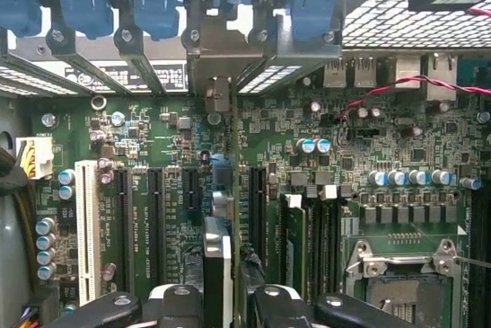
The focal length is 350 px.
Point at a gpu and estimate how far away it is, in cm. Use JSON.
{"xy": [219, 294], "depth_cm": 14.7}
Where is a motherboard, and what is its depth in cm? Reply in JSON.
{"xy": [159, 161], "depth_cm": 21.7}
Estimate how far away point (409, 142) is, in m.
0.221
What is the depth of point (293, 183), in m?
0.215
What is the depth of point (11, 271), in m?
0.199
